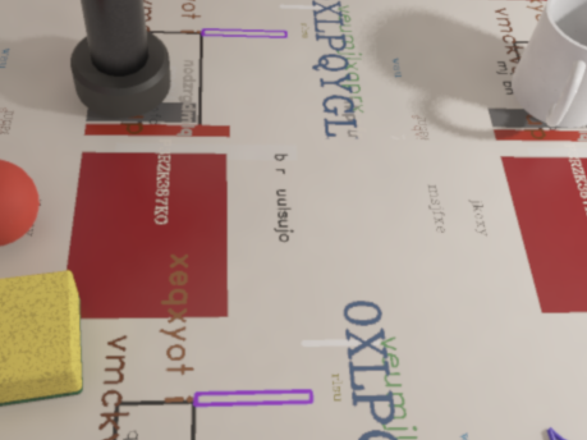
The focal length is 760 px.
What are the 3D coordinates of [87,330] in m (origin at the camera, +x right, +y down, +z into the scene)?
(-0.141, 0.076, 0.524)

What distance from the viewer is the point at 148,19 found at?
695mm

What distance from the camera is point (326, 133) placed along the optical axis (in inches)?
25.14

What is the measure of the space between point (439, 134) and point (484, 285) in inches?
5.75

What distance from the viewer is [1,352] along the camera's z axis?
0.470 metres

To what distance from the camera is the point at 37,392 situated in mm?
482

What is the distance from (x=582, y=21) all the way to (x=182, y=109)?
36.1cm

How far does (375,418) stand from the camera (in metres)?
0.508

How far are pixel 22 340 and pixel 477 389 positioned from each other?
0.989 feet

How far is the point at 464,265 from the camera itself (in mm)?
579

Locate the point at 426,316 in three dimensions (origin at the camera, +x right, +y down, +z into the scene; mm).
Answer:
(96, 70, 553)

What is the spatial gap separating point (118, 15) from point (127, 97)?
0.072 m

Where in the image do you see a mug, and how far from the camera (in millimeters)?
(573, 62), 607 millimeters

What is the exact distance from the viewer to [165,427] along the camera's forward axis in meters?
0.493

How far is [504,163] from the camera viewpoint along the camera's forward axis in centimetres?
63.8
